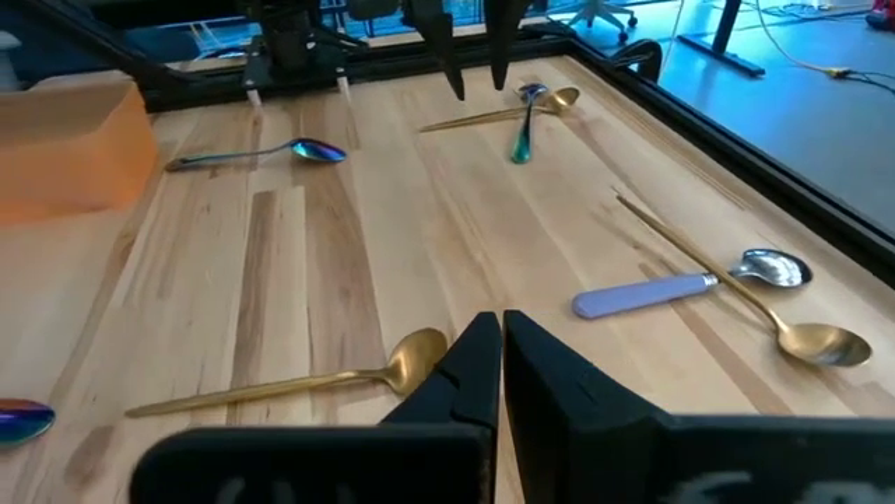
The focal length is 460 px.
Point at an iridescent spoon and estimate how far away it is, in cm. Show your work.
Location: (25, 415)
Endpoints: (27, 401), (27, 440)
Size in the image = 440 - 401 = 39 px
Physical size: about 2.1 cm
Depth = focal length * physical size / size in the image = 460 * 2.1 / 39 = 24.8 cm
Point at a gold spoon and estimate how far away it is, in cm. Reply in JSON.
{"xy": [421, 349], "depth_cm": 24.9}
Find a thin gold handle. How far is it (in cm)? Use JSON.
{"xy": [660, 228], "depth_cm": 32.4}
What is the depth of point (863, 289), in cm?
28.9
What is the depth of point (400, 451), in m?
0.035
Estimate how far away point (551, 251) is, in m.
0.328
